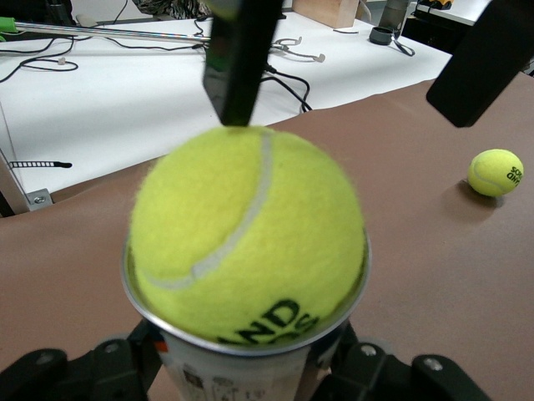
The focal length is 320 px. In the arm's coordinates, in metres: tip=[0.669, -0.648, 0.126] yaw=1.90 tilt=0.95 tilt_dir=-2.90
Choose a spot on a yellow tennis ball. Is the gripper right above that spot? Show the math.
Yellow tennis ball: at (247, 236)
Where the gripper would land: (249, 326)
Offset right in the image ≈ -0.005 m
Offset up in the image ≈ -0.027 m (as if seen from straight overhead; perspective puts the point's pixel above the landing spot)
Image right, in the arm's axes = (cos(yaw), sin(yaw)) = (cos(1.90), sin(1.90)) = (-0.323, 0.946)
Image up, in the arm's axes = (-sin(yaw), cos(yaw)) = (-0.946, -0.323)
Move = offset right × image right + offset up × image up = -0.005 × (-0.323, 0.946) + (-0.027) × (-0.946, -0.323) = (0.027, 0.004) m
New position = tip + move = (0.669, -0.648) + (0.027, 0.004) = (0.696, -0.644) m
Length of the move = √(0.027² + 0.004²) = 0.027 m
Lined up (within 0.02 m)? 0.027 ≥ 0.02, so no
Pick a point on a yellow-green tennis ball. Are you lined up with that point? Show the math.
Yellow-green tennis ball: at (496, 170)
Where the gripper would land: (249, 326)
Offset right in the image ≈ 0.329 m
Offset up in the image ≈ 0.270 m
Image right, in the arm's axes = (cos(yaw), sin(yaw)) = (cos(1.90), sin(1.90)) = (-0.323, 0.946)
Image up, in the arm's axes = (-sin(yaw), cos(yaw)) = (-0.946, -0.323)
Move = offset right × image right + offset up × image up = 0.329 × (-0.323, 0.946) + 0.270 × (-0.946, -0.323) = (-0.362, 0.224) m
New position = tip + move = (0.669, -0.648) + (-0.362, 0.224) = (0.307, -0.424) m
Length of the move = √((-0.362)² + 0.224²) = 0.426 m
Lined up (within 0.02 m)? 0.426 ≥ 0.02, so no
